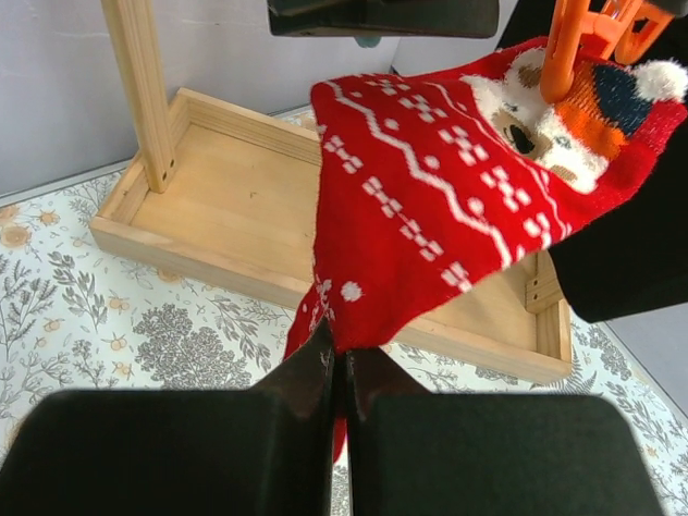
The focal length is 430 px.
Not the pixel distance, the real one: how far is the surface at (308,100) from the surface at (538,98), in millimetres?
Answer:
Roughly 635 mm.
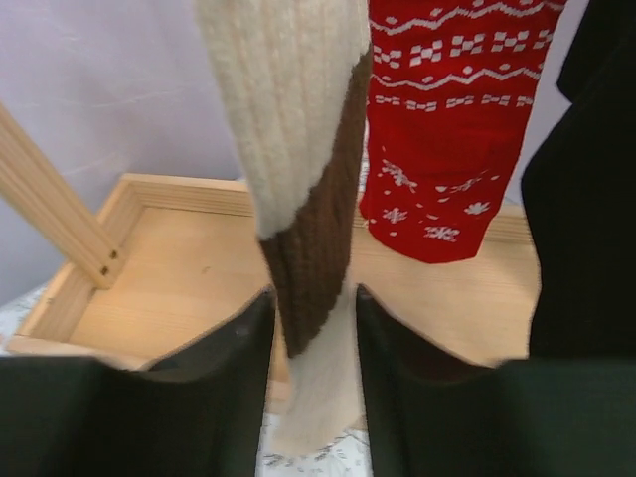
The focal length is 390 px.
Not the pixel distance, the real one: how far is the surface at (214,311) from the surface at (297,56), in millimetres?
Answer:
Roughly 368 mm.
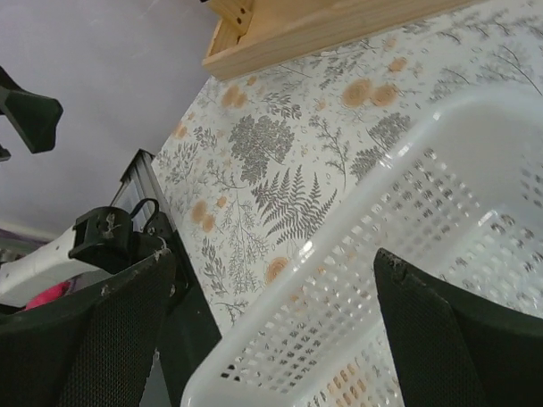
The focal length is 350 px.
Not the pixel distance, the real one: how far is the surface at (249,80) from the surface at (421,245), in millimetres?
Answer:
Roughly 436 mm.
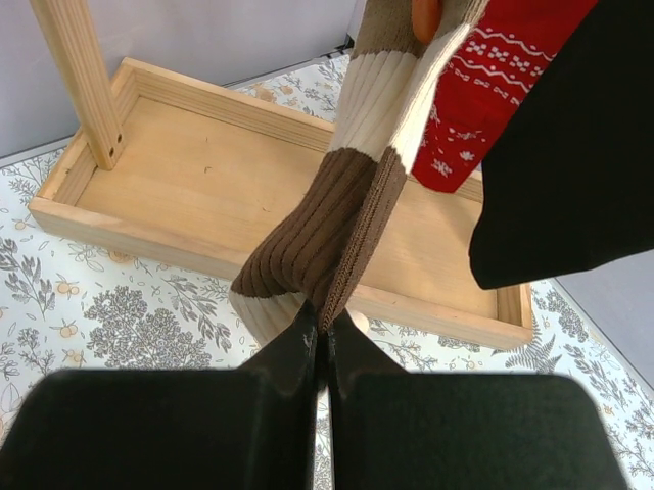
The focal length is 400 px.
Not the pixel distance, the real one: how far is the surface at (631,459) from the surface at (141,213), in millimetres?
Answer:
Roughly 673 mm.
